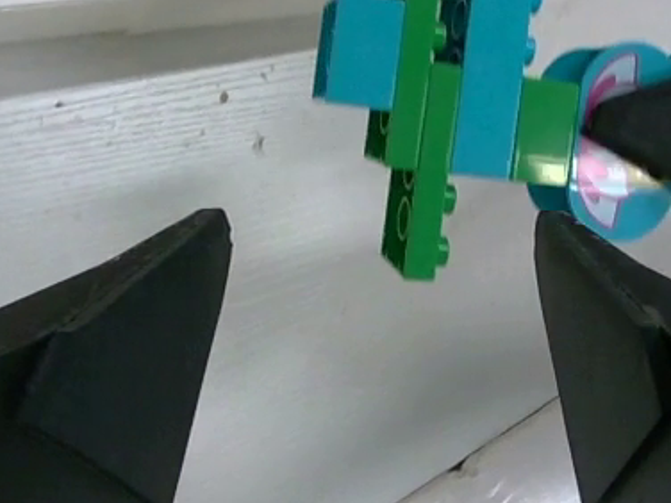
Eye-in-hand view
Someone behind the camera has a finger on the green brick seen at <546, 129>. Should I tell them to slide it right or left to reach the blue brick seen at <361, 32>?
Answer: Left
Would denying that the green brick seen at <546, 129> is to the right of the blue brick seen at <361, 32> be a mistake?
Answer: Yes
